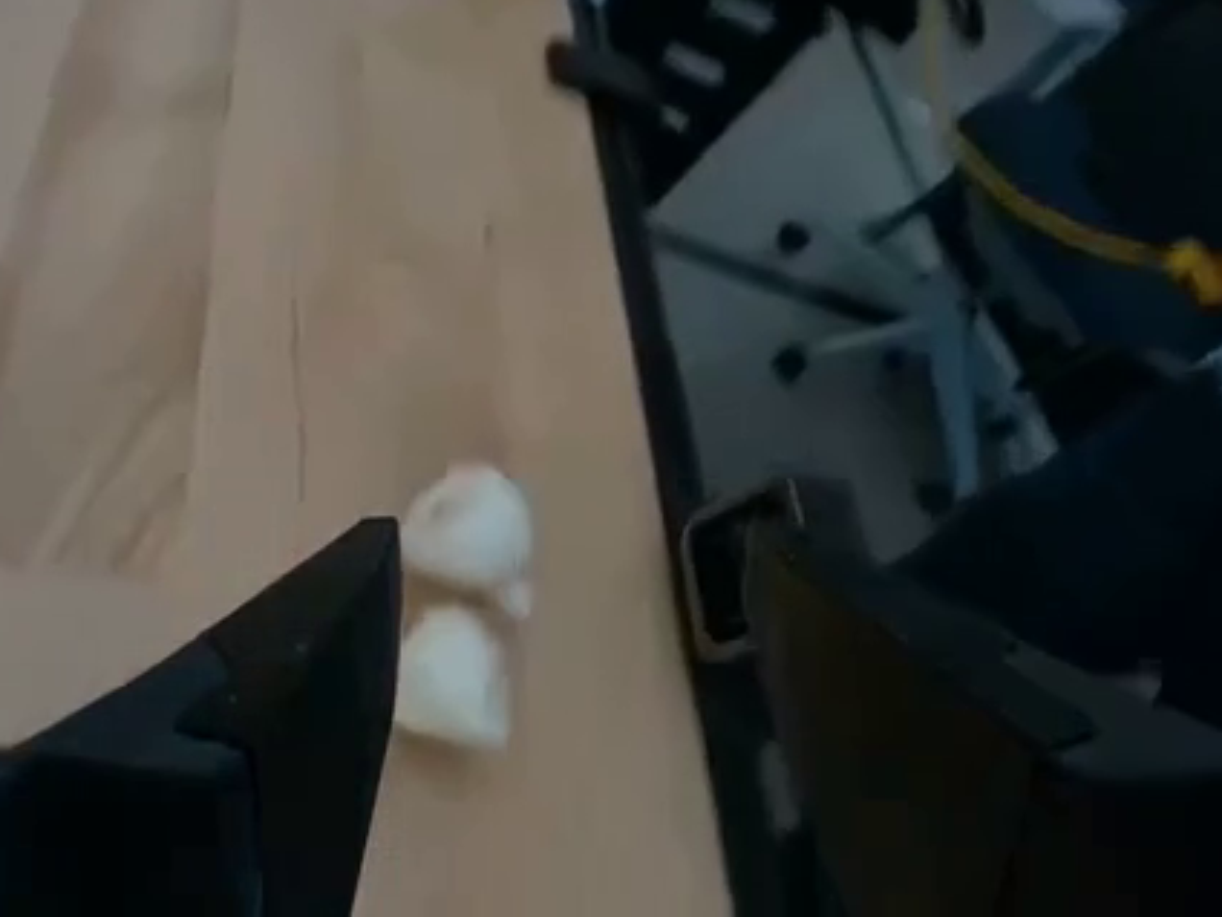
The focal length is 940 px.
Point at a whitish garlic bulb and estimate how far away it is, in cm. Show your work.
Position in the image: (451, 667)
Edge pixels: (452, 607), (452, 742)
Size in the image = 742 - 607 = 135 px
Actual size ~ 3.2 cm
Distance from the camera = focal length * actual size / size in the image = 940 * 3.2 / 135 = 22.3 cm
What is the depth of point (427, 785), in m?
0.221
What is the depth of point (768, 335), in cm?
188.6
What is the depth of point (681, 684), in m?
0.272
